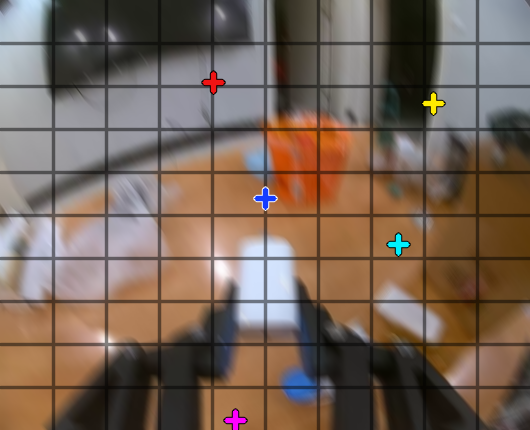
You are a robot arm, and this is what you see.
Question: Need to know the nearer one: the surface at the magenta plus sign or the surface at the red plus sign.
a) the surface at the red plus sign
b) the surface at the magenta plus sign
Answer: b

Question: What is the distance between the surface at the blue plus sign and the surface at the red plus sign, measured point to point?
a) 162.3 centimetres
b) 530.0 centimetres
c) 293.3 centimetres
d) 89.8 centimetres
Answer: a

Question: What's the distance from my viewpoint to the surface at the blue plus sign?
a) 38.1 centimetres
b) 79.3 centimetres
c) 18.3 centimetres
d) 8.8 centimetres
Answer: a

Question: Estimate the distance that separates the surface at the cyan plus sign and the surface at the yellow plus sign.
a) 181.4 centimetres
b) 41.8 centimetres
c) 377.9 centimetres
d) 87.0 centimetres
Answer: a

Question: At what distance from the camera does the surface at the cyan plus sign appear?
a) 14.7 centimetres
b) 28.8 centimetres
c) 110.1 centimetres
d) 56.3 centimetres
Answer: b

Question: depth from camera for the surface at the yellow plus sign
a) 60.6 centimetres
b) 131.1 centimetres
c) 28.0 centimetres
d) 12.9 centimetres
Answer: b

